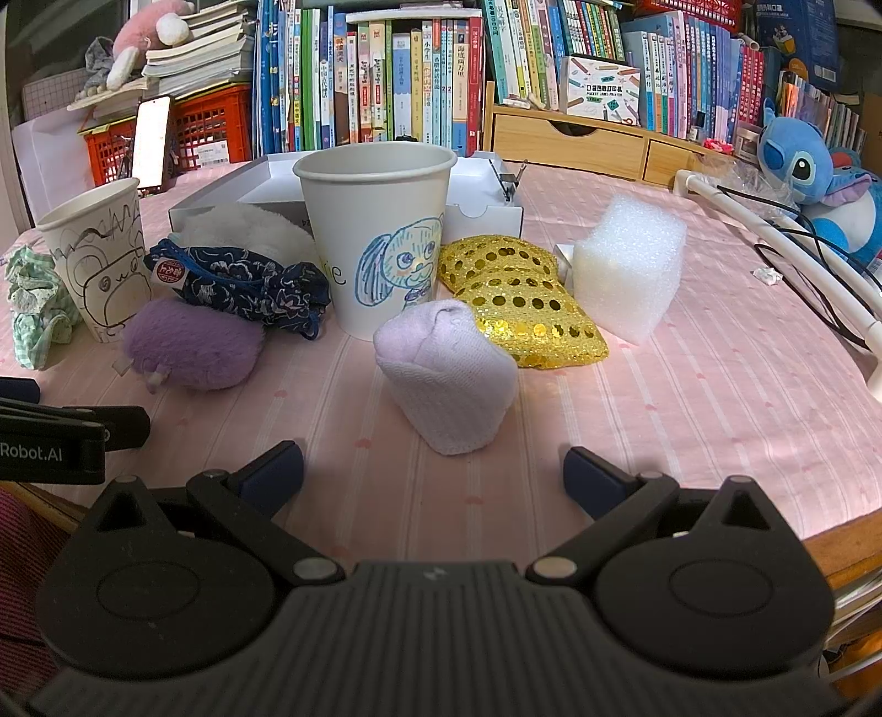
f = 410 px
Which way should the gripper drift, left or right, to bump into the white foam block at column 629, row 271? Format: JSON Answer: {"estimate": "right"}
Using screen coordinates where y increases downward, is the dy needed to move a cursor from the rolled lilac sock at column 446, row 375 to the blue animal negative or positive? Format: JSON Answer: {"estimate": "negative"}
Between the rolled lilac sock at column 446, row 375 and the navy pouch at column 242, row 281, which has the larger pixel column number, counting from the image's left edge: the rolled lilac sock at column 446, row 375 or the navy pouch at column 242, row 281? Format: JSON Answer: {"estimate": "the rolled lilac sock"}
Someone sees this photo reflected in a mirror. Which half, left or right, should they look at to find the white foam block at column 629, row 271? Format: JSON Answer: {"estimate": "left"}
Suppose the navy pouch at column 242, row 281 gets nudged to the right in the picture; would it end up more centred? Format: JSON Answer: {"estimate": "yes"}
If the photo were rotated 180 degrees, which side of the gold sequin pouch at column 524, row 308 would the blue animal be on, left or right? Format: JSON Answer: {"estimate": "right"}
